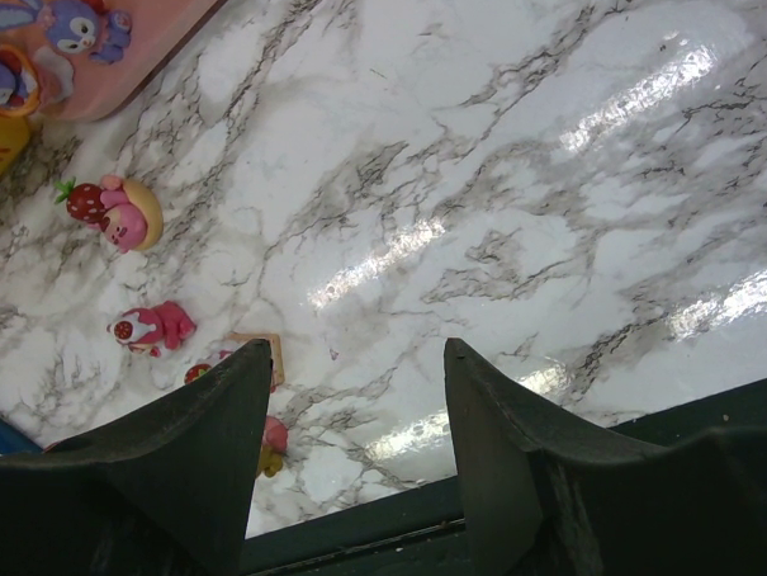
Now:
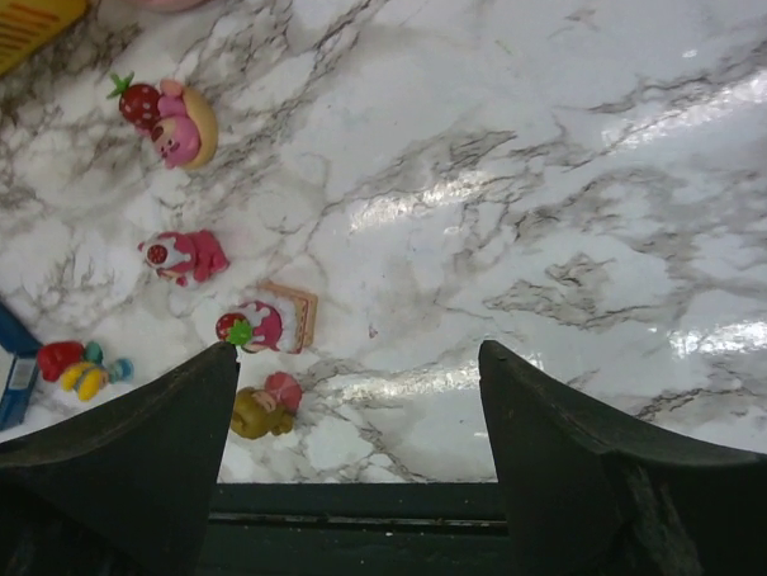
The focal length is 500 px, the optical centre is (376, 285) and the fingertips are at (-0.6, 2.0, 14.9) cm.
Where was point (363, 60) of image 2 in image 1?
[266, 115]
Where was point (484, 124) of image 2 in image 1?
[380, 141]
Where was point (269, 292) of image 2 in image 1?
[233, 341]
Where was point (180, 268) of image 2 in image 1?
[149, 339]
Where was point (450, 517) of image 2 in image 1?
[453, 517]
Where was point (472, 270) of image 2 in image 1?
[404, 273]
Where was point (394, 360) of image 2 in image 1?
[359, 375]
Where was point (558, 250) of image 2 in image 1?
[471, 233]
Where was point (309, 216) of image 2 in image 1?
[254, 263]
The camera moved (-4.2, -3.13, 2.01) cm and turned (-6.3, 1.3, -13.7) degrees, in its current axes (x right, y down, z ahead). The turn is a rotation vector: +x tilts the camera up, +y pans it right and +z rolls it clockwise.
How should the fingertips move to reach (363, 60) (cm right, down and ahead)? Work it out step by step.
Same point in image 1: (266, 115)
Lens distortion: small
Without the rotation = (266, 115) rotated by (6.3, -1.3, 13.7) degrees = (301, 26)
Disparity in x = 301 - 363 = -62 px
Pixels from centre = 301 - 376 = -75 px
Depth = (focal length * move right - pixels from centre * move ahead) / disparity = (500 * (-4.2) - (-75) * 2.01) / (-62) = (-2100 - (-150.75)) / (-62) = -1949.25 / (-62) = 31.4 cm
Right of the camera = (x - centre x) * depth / focal length = (363 - 376) * 31.4 / 500 = -0.8 cm
Down from the camera = (y - centre y) * depth / focal length = (60 - 285) * 31.4 / 500 = -14.1 cm
Offset = (right, down, depth) - fingertips = (-0.8, -14.1, 31.4) - (-0.6, 2.0, 14.9) = (-0.2, -16.1, 16.5) cm
Would the fingertips close on that exact spot? no
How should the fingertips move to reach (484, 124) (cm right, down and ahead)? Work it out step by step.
Same point in image 1: (380, 141)
Lens distortion: small
Without the rotation = (380, 141) rotated by (6.3, -1.3, 13.7) degrees = (411, 84)
Disparity in x = 411 - 484 = -73 px
Pixels from centre = 411 - 376 = 35 px
Depth = (focal length * move right - pixels from centre * move ahead) / disparity = (500 * (-4.2) - 35 * 2.01) / (-73) = (-2100 - 70.35) / (-73) = -2170.35 / (-73) = 29.7 cm
Right of the camera = (x - centre x) * depth / focal length = (484 - 376) * 29.7 / 500 = 6.4 cm
Down from the camera = (y - centre y) * depth / focal length = (124 - 285) * 29.7 / 500 = -9.6 cm
Offset = (right, down, depth) - fingertips = (6.4, -9.6, 29.7) - (-0.6, 2.0, 14.9) = (7.0, -11.6, 14.8) cm
Would the fingertips close on that exact spot? no
